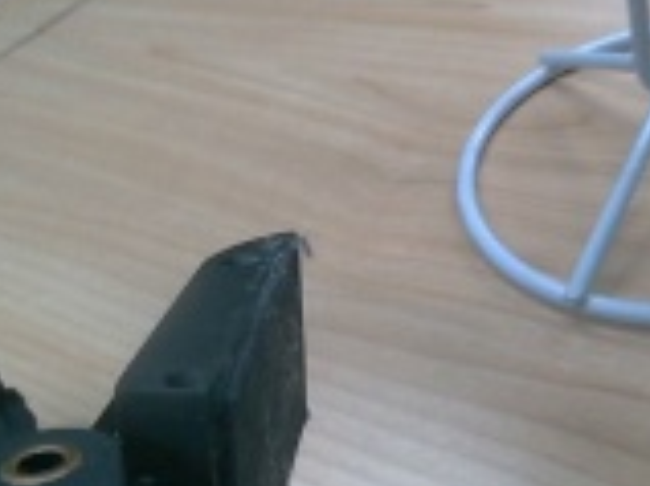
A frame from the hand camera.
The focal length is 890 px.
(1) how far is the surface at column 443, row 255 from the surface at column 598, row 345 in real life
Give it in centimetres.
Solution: 5.7 centimeters.
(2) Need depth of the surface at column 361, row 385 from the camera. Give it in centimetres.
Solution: 22.6 centimeters.
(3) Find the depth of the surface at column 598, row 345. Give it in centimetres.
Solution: 21.0 centimeters.
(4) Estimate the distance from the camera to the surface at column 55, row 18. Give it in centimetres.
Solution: 47.5 centimeters.
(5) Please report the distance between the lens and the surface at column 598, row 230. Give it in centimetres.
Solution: 21.9 centimeters.
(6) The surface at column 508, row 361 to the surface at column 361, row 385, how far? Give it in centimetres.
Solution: 3.8 centimeters.
